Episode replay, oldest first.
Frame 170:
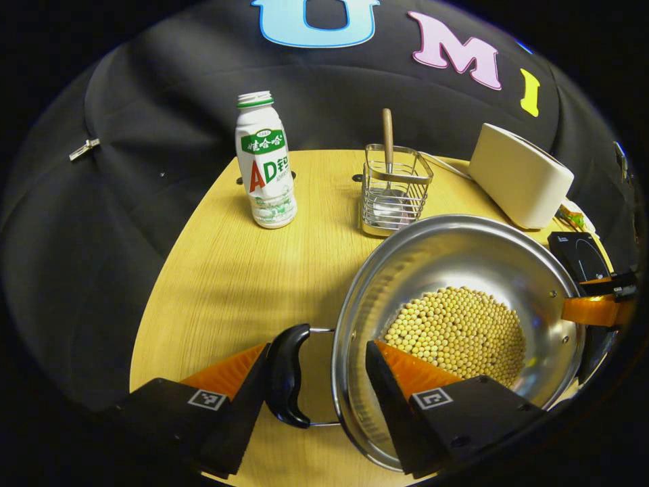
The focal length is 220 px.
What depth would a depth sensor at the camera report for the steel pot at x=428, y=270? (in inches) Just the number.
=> 7.9
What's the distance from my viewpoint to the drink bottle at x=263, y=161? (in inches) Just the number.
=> 8.2
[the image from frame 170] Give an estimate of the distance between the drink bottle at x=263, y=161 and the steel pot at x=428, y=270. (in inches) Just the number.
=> 8.4
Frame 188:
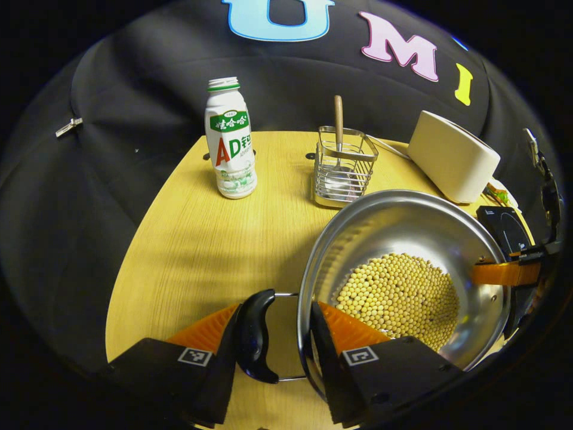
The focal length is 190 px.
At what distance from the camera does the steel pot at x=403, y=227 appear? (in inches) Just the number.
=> 8.0
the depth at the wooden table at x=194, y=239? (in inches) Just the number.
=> 8.6
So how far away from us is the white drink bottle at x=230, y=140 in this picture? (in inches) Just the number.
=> 8.0
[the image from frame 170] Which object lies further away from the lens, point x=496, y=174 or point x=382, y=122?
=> point x=382, y=122
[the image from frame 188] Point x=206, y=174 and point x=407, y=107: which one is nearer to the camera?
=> point x=206, y=174
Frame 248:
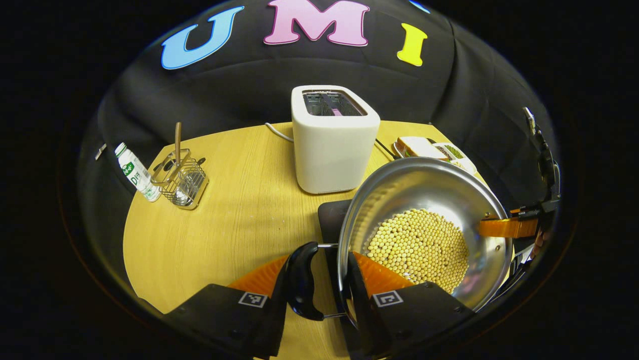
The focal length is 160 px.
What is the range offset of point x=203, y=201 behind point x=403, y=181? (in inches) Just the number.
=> 3.7
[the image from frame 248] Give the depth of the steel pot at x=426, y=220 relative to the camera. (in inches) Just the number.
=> 7.6
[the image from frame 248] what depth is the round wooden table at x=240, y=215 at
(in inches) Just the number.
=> 10.6
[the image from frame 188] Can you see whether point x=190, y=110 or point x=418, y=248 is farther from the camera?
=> point x=190, y=110
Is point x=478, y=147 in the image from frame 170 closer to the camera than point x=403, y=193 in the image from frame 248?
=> No.
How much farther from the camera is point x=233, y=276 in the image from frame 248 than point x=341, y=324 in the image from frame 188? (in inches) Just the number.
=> 3.6
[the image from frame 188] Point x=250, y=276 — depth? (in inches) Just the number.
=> 7.5
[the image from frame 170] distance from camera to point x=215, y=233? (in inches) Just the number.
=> 10.8
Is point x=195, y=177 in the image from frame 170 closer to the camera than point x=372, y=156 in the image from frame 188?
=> No.
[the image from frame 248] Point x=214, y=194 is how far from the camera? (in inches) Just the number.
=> 11.7
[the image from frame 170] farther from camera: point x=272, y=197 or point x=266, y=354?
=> point x=272, y=197
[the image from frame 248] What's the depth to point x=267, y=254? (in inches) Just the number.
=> 8.8
